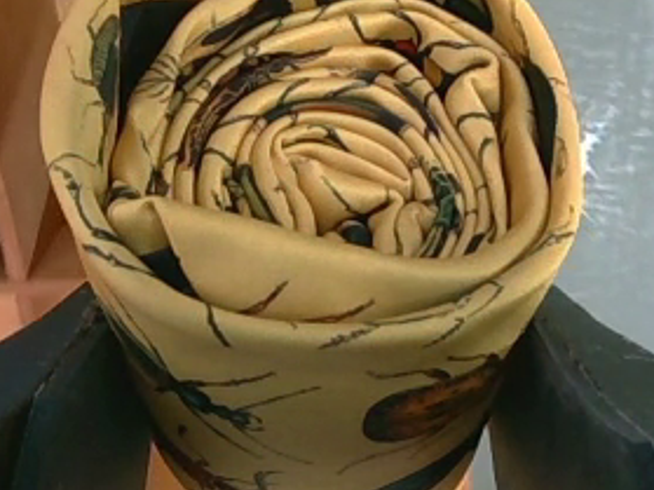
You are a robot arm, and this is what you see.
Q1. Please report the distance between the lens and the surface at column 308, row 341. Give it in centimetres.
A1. 9.7 centimeters

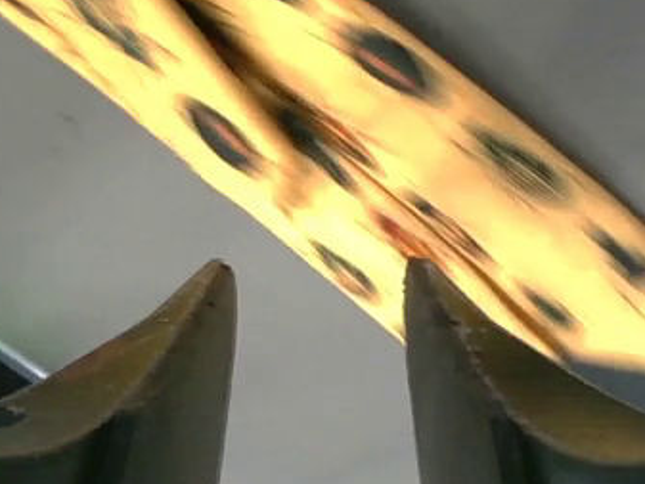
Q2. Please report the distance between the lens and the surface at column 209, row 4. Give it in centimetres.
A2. 14.6 centimeters

